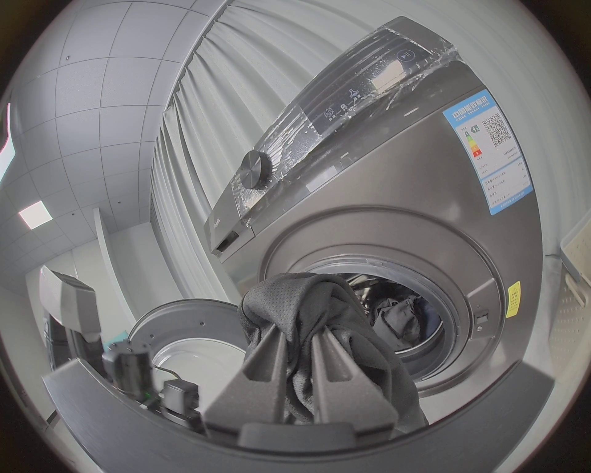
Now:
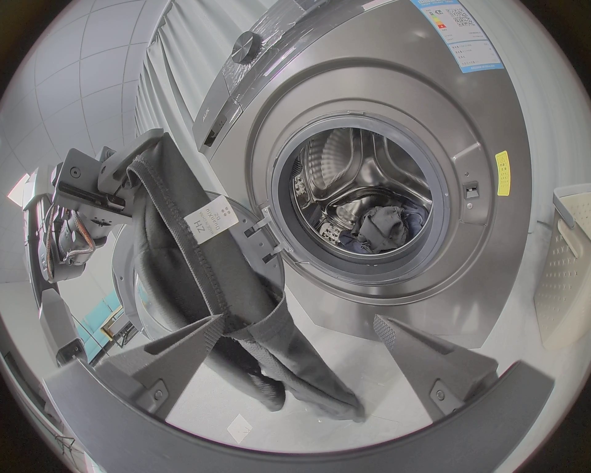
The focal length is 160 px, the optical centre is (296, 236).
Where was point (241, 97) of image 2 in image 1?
[253, 221]
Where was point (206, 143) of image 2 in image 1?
[219, 248]
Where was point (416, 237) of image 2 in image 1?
[429, 341]
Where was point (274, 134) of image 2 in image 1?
[287, 261]
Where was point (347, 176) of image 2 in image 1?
hidden
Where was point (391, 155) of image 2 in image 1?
hidden
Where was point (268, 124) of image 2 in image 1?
[282, 252]
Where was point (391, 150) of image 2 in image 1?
hidden
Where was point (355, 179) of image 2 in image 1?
hidden
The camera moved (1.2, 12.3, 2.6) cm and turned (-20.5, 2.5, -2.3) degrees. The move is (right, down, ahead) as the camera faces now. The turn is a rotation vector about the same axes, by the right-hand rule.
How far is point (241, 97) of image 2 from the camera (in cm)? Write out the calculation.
Match in image 1: (253, 221)
Lens distortion: too large to triangulate
Estimated depth ~ 22.0 cm
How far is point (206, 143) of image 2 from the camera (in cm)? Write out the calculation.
Match in image 1: (219, 248)
Lens distortion: too large to triangulate
Estimated depth ~ 33.6 cm
